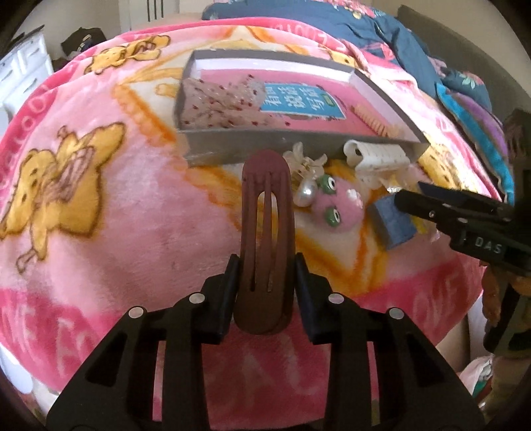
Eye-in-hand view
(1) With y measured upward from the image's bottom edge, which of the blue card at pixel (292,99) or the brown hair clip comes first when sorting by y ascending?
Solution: the brown hair clip
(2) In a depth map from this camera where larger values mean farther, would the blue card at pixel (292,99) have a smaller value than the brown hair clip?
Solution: no
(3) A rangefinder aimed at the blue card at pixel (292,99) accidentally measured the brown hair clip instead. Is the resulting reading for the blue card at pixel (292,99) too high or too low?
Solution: too low
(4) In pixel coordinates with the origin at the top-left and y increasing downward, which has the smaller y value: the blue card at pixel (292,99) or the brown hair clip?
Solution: the blue card
